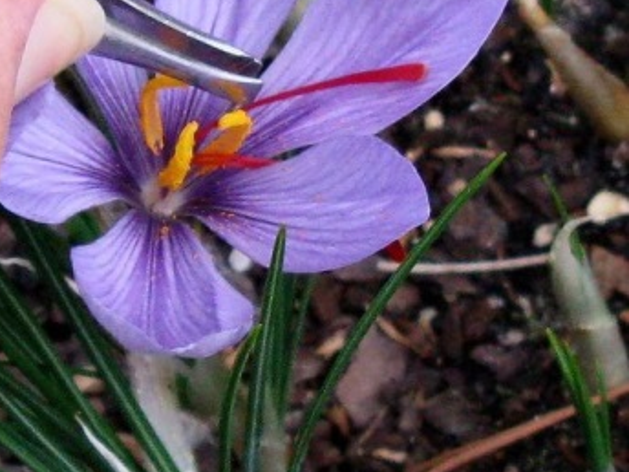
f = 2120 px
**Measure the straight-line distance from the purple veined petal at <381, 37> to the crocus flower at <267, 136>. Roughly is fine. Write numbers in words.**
One inch

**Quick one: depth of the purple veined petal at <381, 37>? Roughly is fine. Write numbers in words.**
Eleven inches

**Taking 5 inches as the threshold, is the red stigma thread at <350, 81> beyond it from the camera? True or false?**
True

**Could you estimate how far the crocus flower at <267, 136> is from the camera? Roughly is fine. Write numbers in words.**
Twelve inches

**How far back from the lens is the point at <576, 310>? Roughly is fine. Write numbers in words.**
Thirteen inches

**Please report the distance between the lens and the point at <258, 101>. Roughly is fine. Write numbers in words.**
Twelve inches

